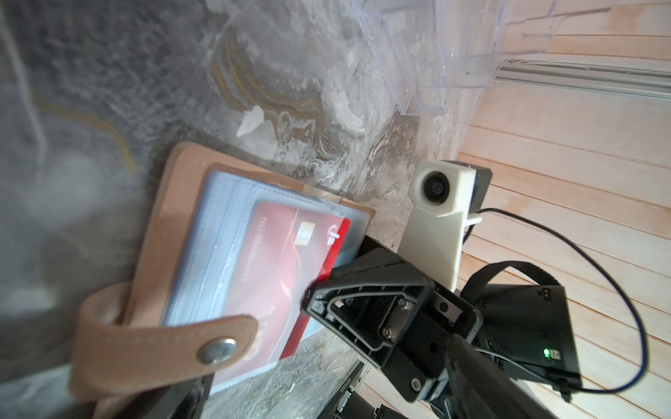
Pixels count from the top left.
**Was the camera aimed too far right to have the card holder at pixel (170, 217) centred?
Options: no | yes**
yes

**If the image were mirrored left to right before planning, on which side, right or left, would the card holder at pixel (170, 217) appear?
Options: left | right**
right

